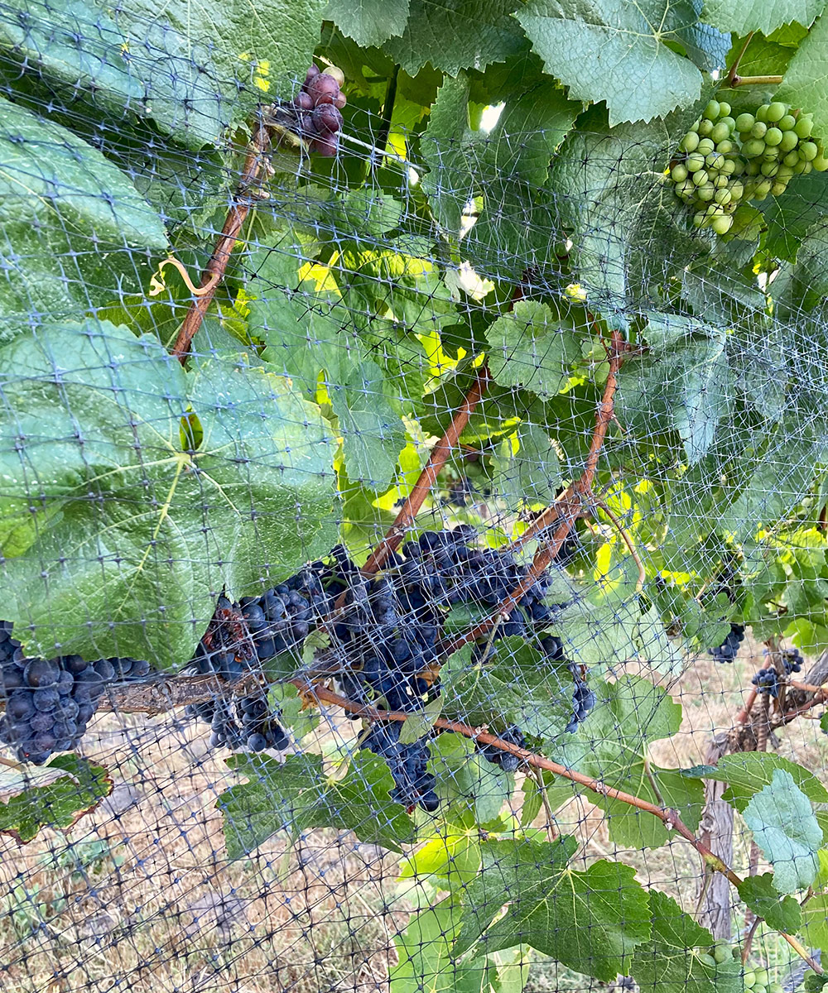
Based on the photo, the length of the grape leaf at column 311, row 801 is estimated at 11.3 cm.
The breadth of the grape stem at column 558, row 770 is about 0.7 cm.
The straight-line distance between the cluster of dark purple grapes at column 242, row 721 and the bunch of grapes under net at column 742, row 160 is 50.6 cm.
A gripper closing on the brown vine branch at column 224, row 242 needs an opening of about 1.1 cm.
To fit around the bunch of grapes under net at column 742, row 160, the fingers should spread 7.5 cm.
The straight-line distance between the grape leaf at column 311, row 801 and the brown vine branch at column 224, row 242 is 33.5 cm.
